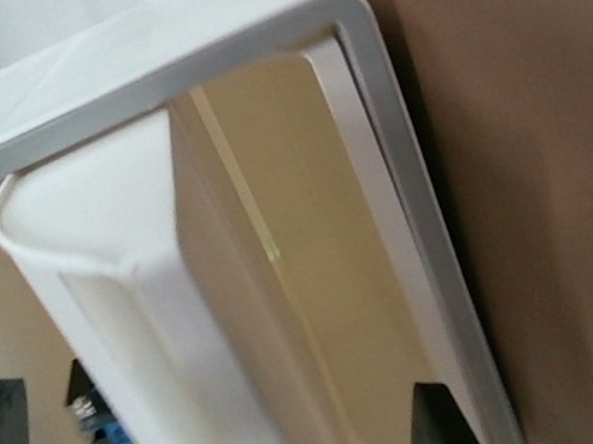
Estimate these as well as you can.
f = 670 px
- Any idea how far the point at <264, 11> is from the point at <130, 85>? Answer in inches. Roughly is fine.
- 2 inches
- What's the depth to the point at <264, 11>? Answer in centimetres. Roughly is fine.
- 24 centimetres
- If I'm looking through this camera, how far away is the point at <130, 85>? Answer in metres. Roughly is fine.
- 0.23 metres
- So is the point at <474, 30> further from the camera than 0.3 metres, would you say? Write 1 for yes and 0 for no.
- 0
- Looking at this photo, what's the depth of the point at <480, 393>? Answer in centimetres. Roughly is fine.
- 32 centimetres
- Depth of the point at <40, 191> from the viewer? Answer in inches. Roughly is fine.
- 8 inches
